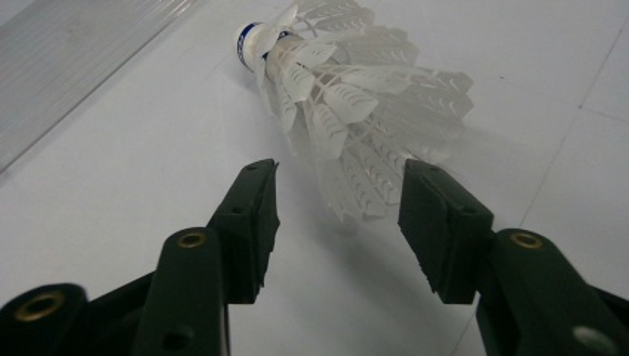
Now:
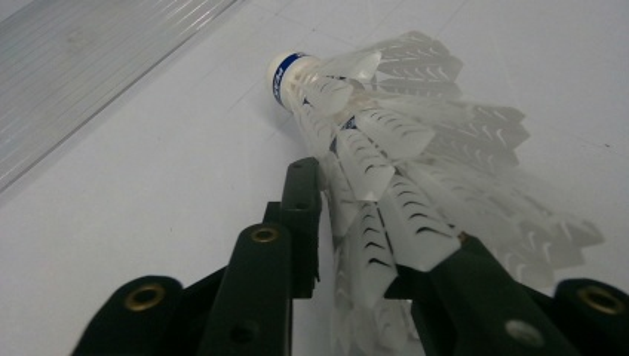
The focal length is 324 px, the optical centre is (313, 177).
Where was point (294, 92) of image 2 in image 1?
[254, 54]
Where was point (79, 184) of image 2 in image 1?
[86, 143]
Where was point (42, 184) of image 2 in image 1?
[55, 150]
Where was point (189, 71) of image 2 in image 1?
[173, 51]
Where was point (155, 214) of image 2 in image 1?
[149, 159]
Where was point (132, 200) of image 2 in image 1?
[130, 151]
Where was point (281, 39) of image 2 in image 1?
[250, 18]
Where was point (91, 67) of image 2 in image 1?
[89, 54]
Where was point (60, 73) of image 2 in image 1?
[63, 60]
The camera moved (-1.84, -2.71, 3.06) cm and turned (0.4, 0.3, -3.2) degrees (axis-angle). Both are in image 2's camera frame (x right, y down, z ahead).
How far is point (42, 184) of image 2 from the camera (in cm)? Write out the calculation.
Match in image 1: (55, 150)
Lens distortion: small
Corrected for the turn = (55, 150) rotated by (-0.4, -0.3, 3.2) degrees = (54, 138)
Parallax in y = 138 - 184 = -46 px
Pixels from centre = 138 - 177 = -39 px
Depth = (focal length * move down - pixels from centre * move ahead) / parallax = (324 * (-2.71) - (-39) * 3.06) / (-46) = (-878.04 - (-119.34)) / (-46) = -758.7 / (-46) = 16.5 cm
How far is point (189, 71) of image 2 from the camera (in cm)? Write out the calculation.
Match in image 1: (173, 51)
Lens distortion: small
Corrected for the turn = (173, 51) rotated by (-0.4, -0.3, 3.2) degrees = (179, 46)
Parallax in y = 46 - 71 = -25 px
Pixels from centre = 46 - 177 = -131 px
Depth = (focal length * move down - pixels from centre * move ahead) / parallax = (324 * (-2.71) - (-131) * 3.06) / (-25) = (-878.04 - (-400.86)) / (-25) = -477.18 / (-25) = 19.1 cm
